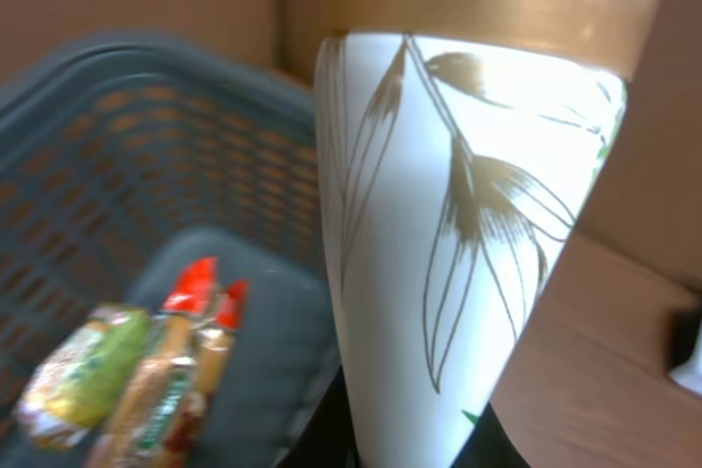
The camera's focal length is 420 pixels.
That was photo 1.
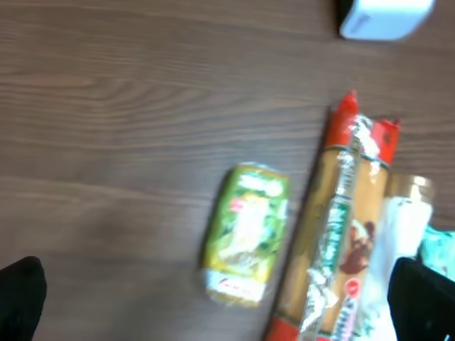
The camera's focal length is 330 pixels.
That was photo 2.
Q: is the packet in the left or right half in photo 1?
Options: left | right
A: left
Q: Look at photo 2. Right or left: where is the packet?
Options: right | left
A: right
